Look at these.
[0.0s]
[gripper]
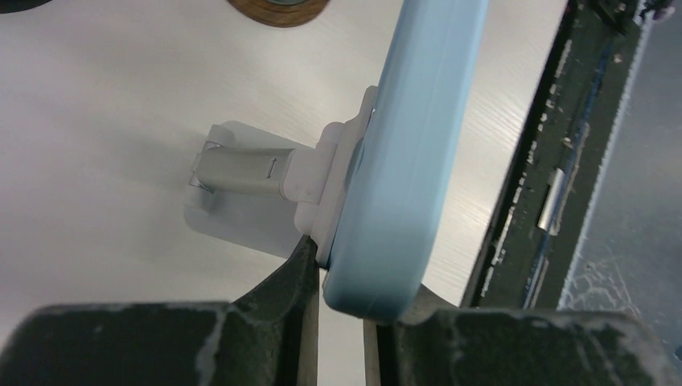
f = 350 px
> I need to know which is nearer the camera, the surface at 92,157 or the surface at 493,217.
The surface at 92,157, I think.
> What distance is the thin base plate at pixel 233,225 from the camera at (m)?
Depth: 0.236 m.
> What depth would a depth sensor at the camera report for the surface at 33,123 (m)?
0.189 m from the camera.
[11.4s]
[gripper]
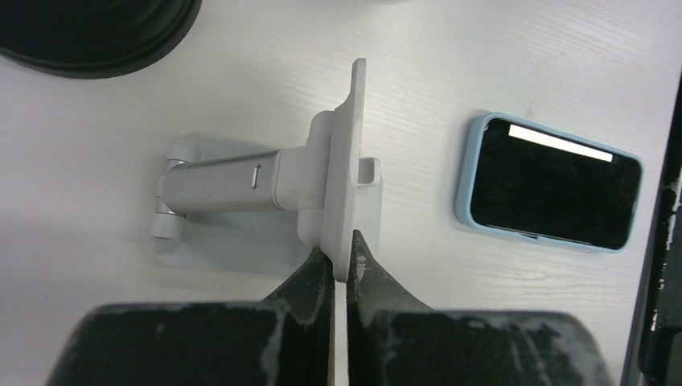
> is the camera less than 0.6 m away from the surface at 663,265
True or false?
True.
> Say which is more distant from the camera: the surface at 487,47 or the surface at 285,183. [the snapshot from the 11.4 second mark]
The surface at 487,47 sits farther back.
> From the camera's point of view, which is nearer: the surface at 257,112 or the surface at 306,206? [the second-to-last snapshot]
The surface at 306,206 is in front.
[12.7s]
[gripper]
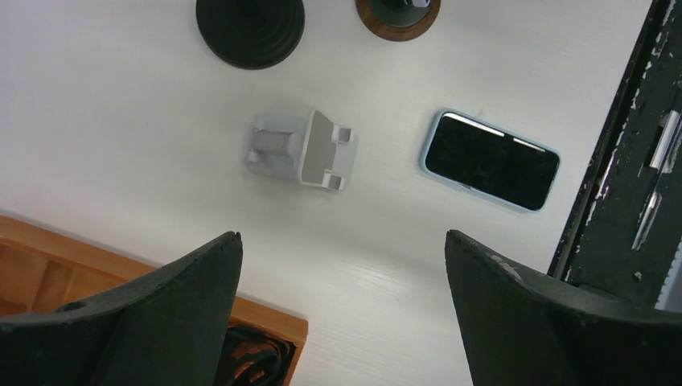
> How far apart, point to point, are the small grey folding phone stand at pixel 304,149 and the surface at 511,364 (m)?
Estimated: 0.219 m.
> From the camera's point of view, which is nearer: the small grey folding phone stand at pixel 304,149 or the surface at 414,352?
That's the small grey folding phone stand at pixel 304,149.
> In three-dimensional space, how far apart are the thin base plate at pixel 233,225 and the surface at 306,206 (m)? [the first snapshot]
Approximately 0.122 m.
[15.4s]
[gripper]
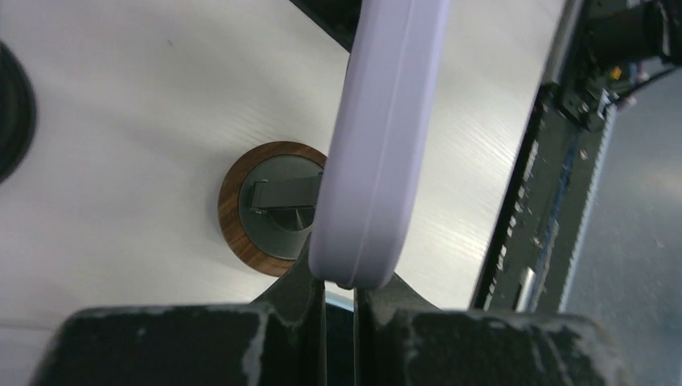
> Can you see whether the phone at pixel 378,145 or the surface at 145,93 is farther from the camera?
Probably the surface at 145,93.
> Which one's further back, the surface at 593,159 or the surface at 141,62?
The more distant is the surface at 593,159.
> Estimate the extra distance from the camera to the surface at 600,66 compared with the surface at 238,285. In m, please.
The surface at 600,66 is 0.170 m farther back.
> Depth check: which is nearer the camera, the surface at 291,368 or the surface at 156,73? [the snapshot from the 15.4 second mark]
The surface at 291,368, I think.
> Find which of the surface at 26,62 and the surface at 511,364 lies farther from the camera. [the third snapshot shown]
The surface at 26,62, by depth.
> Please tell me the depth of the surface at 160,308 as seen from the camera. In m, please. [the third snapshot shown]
That's 0.083 m.
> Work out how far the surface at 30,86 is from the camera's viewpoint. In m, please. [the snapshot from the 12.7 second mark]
Looks like 0.361 m.
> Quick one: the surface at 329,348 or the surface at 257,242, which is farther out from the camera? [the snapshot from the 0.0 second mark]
It's the surface at 257,242.
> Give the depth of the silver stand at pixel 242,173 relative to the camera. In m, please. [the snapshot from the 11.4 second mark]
Somewhere near 0.123 m.
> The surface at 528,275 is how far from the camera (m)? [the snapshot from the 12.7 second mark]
It's roughly 0.095 m from the lens.
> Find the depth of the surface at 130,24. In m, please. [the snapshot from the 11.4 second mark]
Roughly 0.157 m from the viewpoint.
